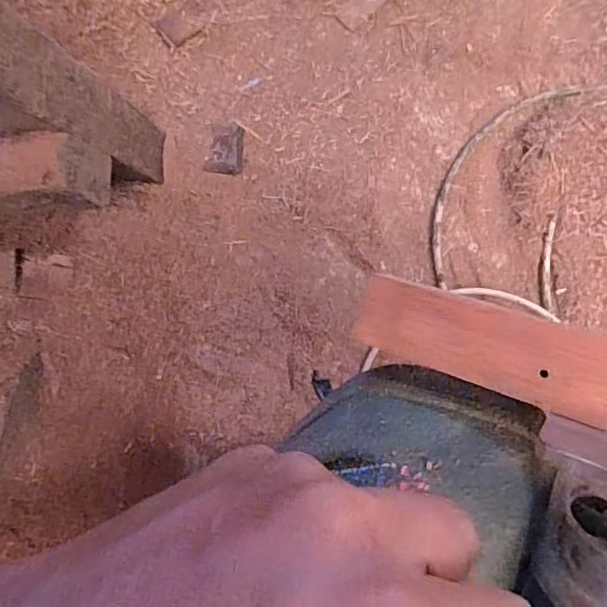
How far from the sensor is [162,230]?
2.007 ft

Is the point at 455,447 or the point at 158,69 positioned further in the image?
the point at 158,69

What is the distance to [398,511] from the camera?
0.410 feet

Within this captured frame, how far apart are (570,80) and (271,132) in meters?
0.349

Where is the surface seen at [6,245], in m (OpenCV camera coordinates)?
(-0.311, -0.061, 0.581)

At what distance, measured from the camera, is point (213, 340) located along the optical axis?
23.93 inches

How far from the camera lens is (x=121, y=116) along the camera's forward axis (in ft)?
1.687

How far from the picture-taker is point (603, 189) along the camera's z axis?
0.595m

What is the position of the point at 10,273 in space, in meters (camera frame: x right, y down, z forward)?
(-0.313, -0.033, 0.594)

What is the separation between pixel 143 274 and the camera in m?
0.619

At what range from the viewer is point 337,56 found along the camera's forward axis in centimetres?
65.7

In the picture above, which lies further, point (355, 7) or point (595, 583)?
point (355, 7)

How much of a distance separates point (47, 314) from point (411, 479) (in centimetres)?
52.9

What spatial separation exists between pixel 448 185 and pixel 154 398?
0.398 m

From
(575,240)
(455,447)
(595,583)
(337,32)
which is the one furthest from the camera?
(337,32)

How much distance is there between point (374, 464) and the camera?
0.691ft

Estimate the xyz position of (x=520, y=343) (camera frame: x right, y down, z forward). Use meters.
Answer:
(0.080, 0.015, 0.205)

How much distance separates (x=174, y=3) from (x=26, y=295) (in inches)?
14.87

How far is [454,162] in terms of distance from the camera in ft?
2.033

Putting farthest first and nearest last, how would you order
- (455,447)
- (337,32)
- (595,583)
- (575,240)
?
(337,32)
(575,240)
(455,447)
(595,583)

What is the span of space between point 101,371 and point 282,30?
17.91 inches

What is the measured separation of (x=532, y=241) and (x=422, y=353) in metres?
0.430

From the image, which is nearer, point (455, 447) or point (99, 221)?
point (455, 447)
